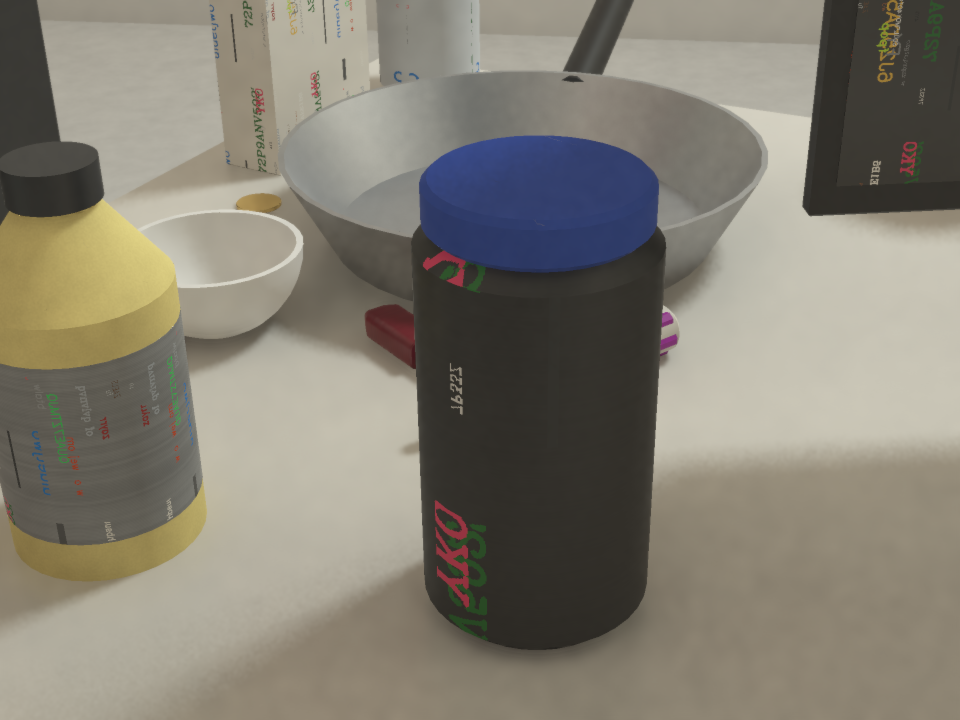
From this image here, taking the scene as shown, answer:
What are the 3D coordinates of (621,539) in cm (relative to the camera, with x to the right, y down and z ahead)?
(4.2, 5.4, 41.6)

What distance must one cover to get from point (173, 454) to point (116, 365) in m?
0.044

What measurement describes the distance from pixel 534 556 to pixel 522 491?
23 millimetres

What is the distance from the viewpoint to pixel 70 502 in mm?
449

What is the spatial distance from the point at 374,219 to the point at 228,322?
0.477 feet

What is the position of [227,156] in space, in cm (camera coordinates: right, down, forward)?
(-14.3, -11.5, 79.2)

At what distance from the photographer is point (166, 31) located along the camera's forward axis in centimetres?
425.1

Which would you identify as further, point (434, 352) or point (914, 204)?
point (914, 204)

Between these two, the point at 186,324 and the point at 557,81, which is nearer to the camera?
the point at 186,324

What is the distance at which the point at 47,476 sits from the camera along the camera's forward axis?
0.445 metres

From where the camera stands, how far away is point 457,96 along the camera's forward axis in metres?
0.787

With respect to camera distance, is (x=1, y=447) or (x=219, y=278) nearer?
(x=1, y=447)

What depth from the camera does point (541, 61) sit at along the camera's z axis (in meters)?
3.942

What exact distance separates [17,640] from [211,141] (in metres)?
3.082

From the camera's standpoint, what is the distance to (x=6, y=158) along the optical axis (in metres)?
0.428

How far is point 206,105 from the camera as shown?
364.8 centimetres

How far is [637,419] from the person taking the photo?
1.312ft
